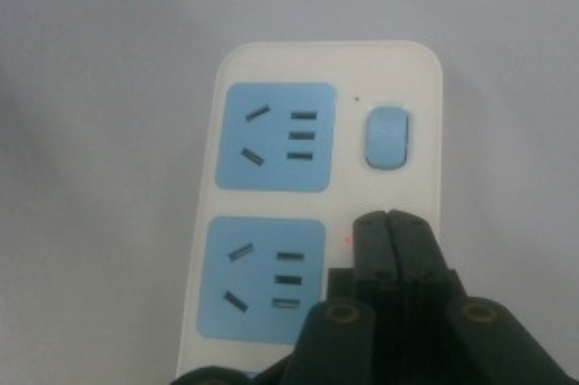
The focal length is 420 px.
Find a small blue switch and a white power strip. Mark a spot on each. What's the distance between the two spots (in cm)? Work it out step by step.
Small blue switch: at (386, 140), depth: about 11.7 cm
White power strip: at (324, 154), depth: about 12.0 cm
Difference in the image plane: about 1.8 cm
Depth difference = 12.0 - 11.7 = 0.3 cm
Straight-line distance = sqrt(difference in the image plane^2 + depth difference^2) = sqrt(1.8^2 + 0.3^2) = 1.8 cm
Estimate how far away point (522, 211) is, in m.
0.14
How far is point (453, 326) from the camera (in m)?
0.07
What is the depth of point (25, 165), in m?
0.16
